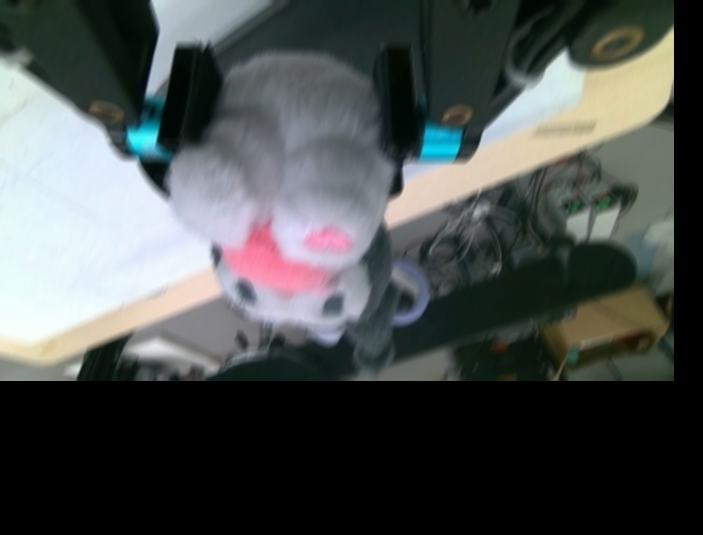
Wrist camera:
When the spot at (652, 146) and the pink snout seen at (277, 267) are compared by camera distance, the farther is the spot at (652, 146).
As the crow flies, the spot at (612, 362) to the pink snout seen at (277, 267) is 3.00 meters.
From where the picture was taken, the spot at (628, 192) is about 1.42 meters away.
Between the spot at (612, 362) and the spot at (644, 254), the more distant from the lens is the spot at (612, 362).
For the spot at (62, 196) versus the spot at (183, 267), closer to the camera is the spot at (62, 196).
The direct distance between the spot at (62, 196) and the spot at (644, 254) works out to 2.45 meters.
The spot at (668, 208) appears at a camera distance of 1.56 meters.
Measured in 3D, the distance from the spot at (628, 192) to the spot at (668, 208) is 0.34 meters.
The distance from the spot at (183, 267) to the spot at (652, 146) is 1.65 meters.
